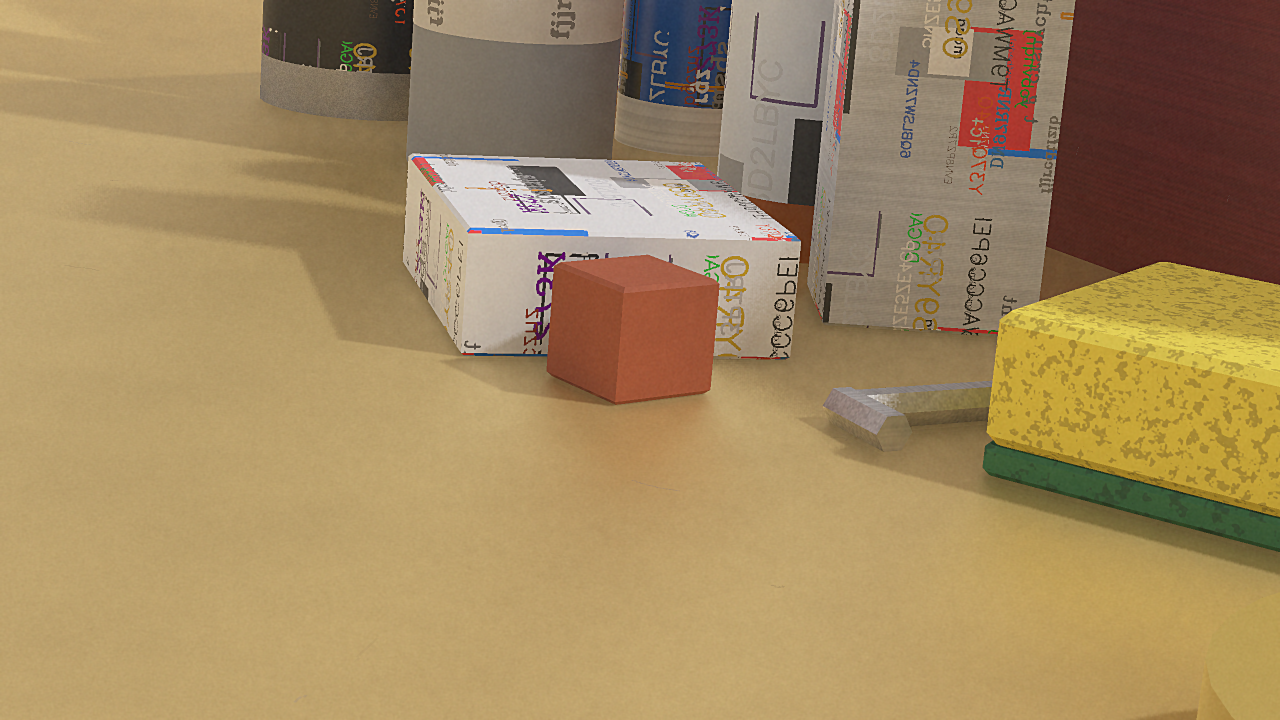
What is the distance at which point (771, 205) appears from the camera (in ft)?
2.14

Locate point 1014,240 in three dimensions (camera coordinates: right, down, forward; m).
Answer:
(0.086, -0.027, 0.588)

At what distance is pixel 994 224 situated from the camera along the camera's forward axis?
1.925ft

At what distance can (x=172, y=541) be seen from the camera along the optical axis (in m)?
0.42

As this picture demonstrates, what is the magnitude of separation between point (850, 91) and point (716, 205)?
0.04m

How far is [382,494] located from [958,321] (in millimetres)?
189

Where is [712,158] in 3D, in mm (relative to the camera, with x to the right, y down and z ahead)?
(22, -62, 788)

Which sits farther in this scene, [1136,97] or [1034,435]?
[1136,97]

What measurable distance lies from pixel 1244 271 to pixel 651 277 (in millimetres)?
185

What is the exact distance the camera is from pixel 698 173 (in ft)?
2.02

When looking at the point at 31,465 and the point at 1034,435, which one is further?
the point at 1034,435

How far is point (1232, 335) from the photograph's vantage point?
47.6cm

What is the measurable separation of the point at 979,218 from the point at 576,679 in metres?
0.24

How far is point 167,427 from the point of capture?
476mm

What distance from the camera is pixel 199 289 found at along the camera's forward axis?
1.901ft

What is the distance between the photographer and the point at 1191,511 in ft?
1.52

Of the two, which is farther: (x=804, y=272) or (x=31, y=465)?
(x=804, y=272)
